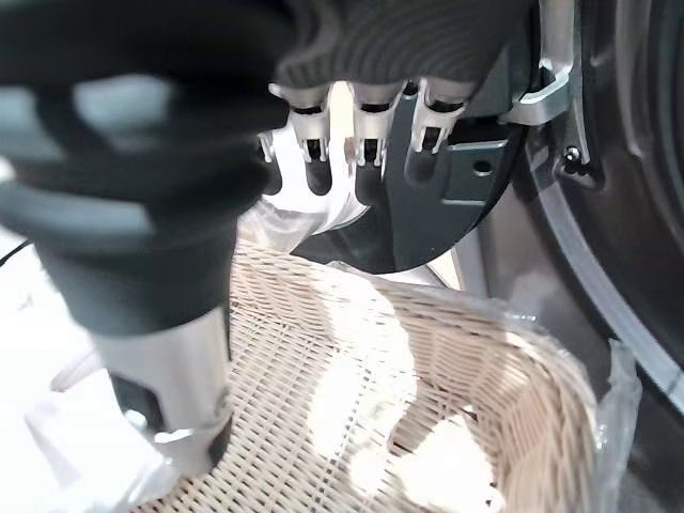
Prompt: Could you estimate how far point column 325, row 278 is from the camera? No need to be exact.
Response: ~9 inches.

Prompt: depth of point column 302, row 374
No need to be exact.
Response: ~11 inches.

Prompt: the depth at point column 387, row 66? No need to be exact.
Response: ~3 inches.

Prompt: Is point column 487, row 62 more distant from the camera than 2 inches?
Response: Yes.

Prompt: Of point column 121, row 354 and point column 561, row 149, which has the smaller depth?
Response: Point column 121, row 354.

